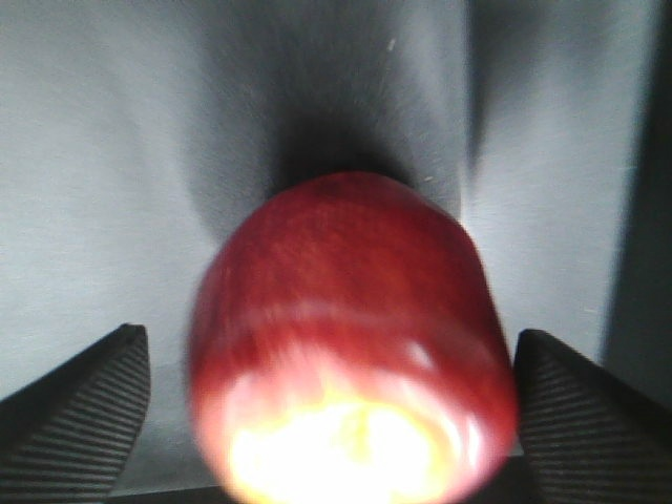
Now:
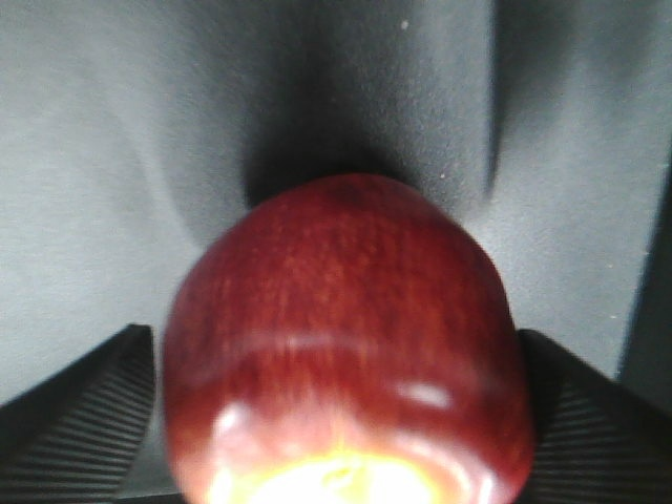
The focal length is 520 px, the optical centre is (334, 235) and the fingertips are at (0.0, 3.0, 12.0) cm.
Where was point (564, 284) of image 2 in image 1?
[544, 279]
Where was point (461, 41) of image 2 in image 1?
[442, 58]
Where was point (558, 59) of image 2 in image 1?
[531, 65]
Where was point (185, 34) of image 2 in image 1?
[200, 52]
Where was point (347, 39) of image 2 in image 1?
[341, 58]
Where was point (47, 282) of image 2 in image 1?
[68, 279]
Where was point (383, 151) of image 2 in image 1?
[376, 155]
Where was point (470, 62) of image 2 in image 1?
[451, 76]
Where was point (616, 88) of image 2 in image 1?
[585, 93]
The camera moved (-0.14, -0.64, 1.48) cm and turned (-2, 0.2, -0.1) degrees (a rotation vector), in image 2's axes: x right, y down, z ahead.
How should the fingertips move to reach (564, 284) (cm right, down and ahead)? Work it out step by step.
In image 1: (544, 279)
Lens distortion: small
With the camera's turn undone = (544, 279) rotated by (2, -0.2, 0.1) degrees = (541, 261)
Disparity in x = 541 − 564 = -23 px
Pixels from centre = 541 − 334 = 207 px
Depth = (focal length × move right − pixels from centre × move ahead) ÷ disparity = (520 × (-0.14) − 207 × 1.48) ÷ (-23) = (-72.8 − 306.36) ÷ (-23) = -379.16 ÷ (-23) = 16.5 cm
Right of the camera = (x − centre x) × depth ÷ focal length = (564 − 334) × 16.5 ÷ 520 = 7.3 cm
Down from the camera = (y − centre y) × depth ÷ focal length = (284 − 235) × 16.5 ÷ 520 = 1.6 cm
Offset = (right, down, depth) − fingertips = (7.3, 1.6, 16.5) − (0.0, 3.0, 12.0) = (7.3, -1.4, 4.5) cm
If I closed now, would that point be between the fingertips? no
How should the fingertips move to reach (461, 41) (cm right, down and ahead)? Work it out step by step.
In image 1: (442, 58)
Lens distortion: small
With the camera's turn undone = (442, 58) rotated by (2, -0.2, 0.1) degrees = (442, 38)
Disparity in x = 442 − 461 = -19 px
Pixels from centre = 442 − 334 = 108 px
Depth = (focal length × move right − pixels from centre × move ahead) ÷ disparity = (520 × (-0.14) − 108 × 1.48) ÷ (-19) = (-72.8 − 159.84) ÷ (-19) = -232.64 ÷ (-19) = 12.2 cm
Right of the camera = (x − centre x) × depth ÷ focal length = (461 − 334) × 12.2 ÷ 520 = 3.0 cm
Down from the camera = (y − centre y) × depth ÷ focal length = (41 − 235) × 12.2 ÷ 520 = -4.6 cm
Offset = (right, down, depth) − fingertips = (3.0, -4.6, 12.2) − (0.0, 3.0, 12.0) = (3.0, -7.6, 0.2) cm
If I closed now, would that point be between the fingertips? no
